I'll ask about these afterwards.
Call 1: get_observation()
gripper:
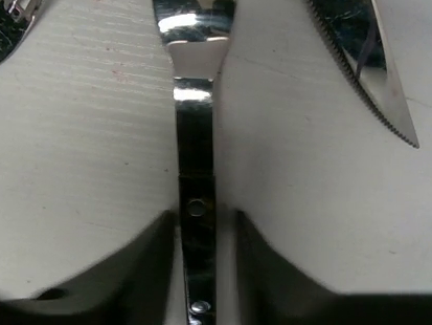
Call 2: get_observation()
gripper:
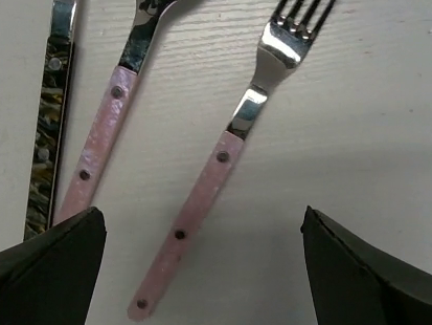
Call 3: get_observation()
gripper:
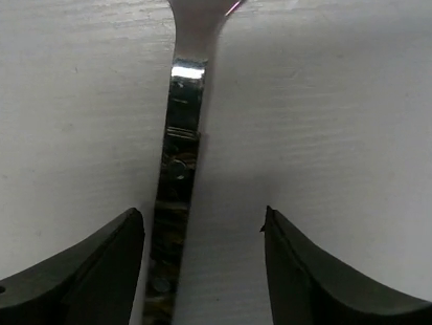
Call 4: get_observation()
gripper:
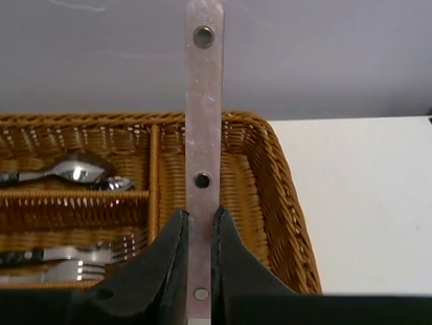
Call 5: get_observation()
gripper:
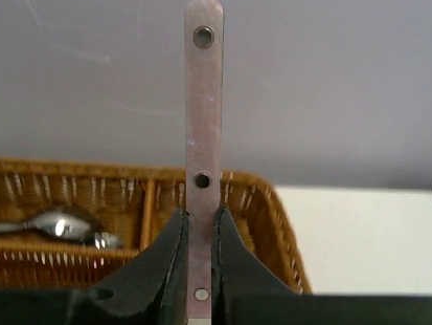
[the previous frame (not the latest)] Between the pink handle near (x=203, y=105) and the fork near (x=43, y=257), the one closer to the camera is the pink handle.
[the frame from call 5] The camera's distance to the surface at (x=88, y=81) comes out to 436 millimetres.
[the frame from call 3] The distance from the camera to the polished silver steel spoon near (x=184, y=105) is 133 millimetres.
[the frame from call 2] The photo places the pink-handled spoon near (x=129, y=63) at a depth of 204 millimetres.
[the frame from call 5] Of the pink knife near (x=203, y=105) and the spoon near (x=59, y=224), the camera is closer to the pink knife.
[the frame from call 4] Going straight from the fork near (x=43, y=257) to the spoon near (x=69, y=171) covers 101 millimetres.
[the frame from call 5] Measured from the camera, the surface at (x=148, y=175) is 397 millimetres away.
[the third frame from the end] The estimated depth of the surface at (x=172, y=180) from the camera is 139 millimetres.
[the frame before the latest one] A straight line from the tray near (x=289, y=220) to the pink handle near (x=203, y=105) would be 245 millimetres long.
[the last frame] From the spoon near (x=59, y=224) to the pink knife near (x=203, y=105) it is 314 millimetres.
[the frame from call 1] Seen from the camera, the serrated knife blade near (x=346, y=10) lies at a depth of 112 millimetres.
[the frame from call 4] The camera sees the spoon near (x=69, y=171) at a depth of 431 millimetres.
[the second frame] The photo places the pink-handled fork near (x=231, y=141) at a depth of 209 millimetres.
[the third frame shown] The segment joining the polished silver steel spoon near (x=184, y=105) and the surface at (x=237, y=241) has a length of 56 millimetres.
